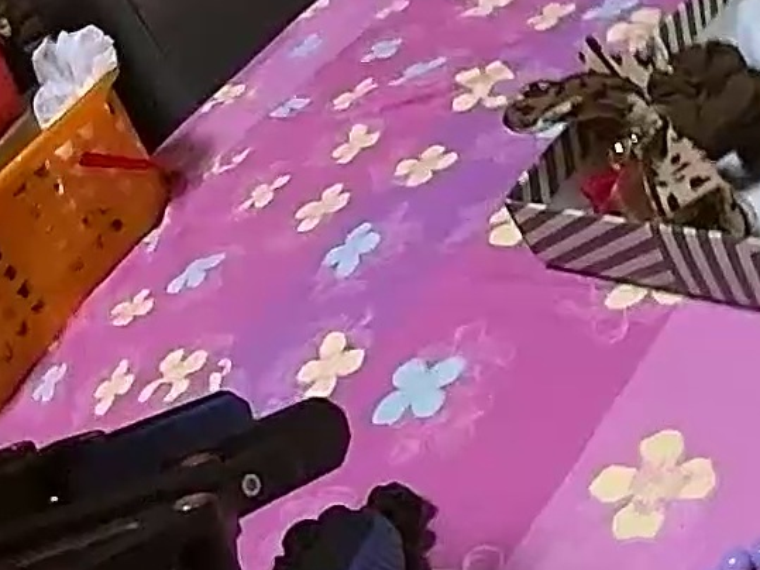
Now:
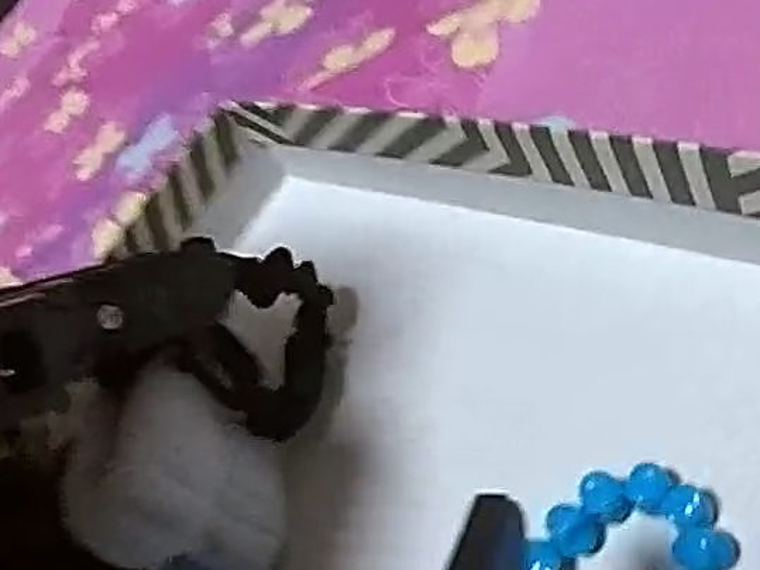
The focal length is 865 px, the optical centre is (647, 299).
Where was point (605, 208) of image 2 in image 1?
out of view
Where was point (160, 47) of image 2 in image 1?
out of view
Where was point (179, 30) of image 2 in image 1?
out of view
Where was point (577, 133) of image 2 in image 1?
out of view
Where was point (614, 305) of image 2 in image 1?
out of view
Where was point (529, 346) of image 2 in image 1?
out of view
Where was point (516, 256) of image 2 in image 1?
out of view
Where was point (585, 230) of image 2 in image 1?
out of view
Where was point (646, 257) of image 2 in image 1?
out of view
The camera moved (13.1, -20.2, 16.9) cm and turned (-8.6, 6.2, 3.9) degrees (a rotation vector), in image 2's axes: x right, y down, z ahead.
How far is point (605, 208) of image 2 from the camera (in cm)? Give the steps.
In image 1: out of view, so can't triangulate
Depth by eye: about 20.6 cm
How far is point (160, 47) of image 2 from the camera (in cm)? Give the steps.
In image 1: out of view, so can't triangulate
Depth by eye: about 41.0 cm
